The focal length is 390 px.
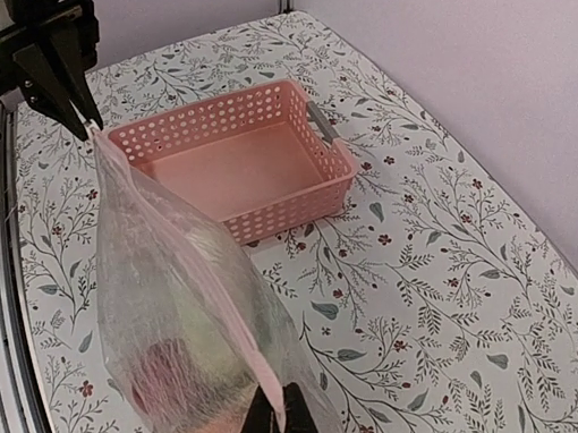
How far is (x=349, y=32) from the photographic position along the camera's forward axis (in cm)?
74.7

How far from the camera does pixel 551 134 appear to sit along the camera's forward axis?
446 mm

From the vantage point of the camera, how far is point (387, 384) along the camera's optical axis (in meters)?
0.39

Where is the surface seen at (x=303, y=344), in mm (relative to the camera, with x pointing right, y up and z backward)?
(16, -143, -418)

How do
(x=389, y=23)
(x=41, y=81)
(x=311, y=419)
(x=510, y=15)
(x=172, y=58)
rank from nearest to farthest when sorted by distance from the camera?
(x=311, y=419), (x=41, y=81), (x=510, y=15), (x=389, y=23), (x=172, y=58)

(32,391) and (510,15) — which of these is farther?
(510,15)

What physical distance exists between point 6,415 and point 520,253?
713 mm

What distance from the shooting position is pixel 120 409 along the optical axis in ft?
1.19

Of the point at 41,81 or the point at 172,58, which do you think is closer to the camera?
the point at 41,81

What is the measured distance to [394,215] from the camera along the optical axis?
518mm

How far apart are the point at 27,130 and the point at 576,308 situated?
0.97 meters

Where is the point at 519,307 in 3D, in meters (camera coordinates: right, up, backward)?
(0.304, -0.123, -0.440)

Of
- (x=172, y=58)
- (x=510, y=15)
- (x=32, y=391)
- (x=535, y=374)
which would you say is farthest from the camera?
(x=172, y=58)

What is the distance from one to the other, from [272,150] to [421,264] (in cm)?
27.3

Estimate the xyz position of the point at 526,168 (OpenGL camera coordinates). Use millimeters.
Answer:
(362, 69, -510)

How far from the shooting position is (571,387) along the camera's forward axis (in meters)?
0.37

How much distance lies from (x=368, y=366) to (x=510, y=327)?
196 millimetres

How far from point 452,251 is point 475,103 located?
0.25 meters

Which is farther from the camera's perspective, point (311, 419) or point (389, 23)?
point (389, 23)

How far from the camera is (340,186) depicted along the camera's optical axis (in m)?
0.46

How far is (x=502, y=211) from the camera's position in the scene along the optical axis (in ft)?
1.72

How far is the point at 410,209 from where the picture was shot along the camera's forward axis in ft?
1.72

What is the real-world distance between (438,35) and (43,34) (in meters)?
0.57
